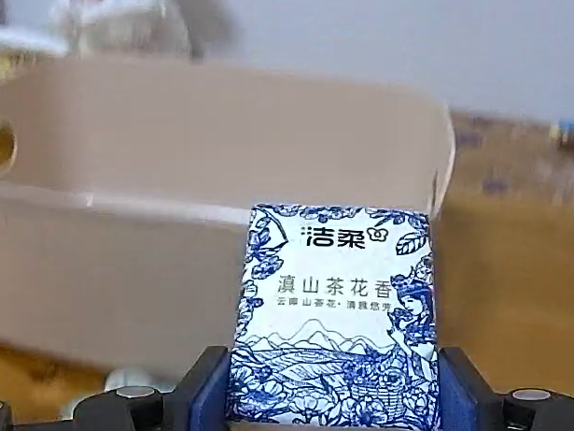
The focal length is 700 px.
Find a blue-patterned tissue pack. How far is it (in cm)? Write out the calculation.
Location: (337, 315)
Edges: (237, 314), (434, 322)
Size in pixels = sqrt((434 - 237)**2 + (322 - 314)**2) = 197 px
Physical size ~ 4.2 cm
Depth = focal length * physical size / size in pixels = 700 * 4.2 / 197 = 14.9 cm
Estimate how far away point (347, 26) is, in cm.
76.5
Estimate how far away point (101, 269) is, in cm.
32.0
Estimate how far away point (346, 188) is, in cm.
50.5
